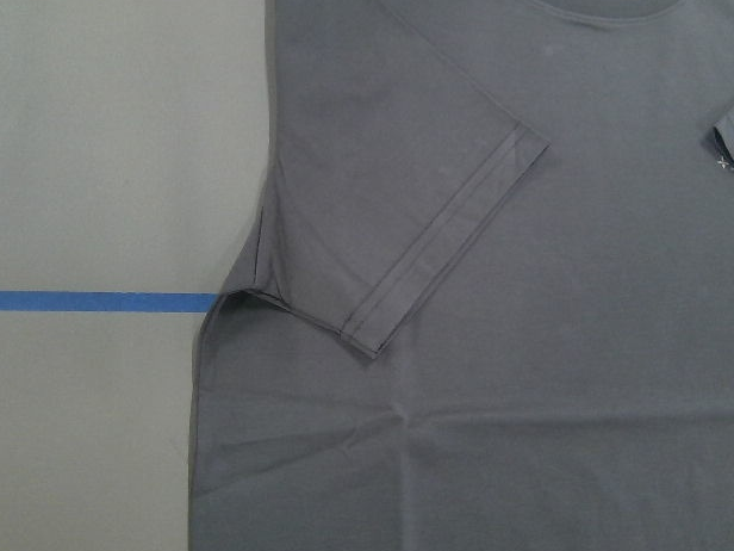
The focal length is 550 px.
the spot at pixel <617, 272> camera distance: 13.1 inches
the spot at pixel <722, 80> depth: 14.7 inches
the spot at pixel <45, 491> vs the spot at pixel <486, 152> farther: the spot at pixel <486, 152>
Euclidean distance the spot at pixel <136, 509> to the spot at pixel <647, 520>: 10.6 inches
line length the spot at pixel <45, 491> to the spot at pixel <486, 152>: 11.7 inches
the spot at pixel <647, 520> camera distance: 11.9 inches
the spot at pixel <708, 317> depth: 13.2 inches
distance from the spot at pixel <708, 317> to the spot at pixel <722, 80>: 6.6 inches
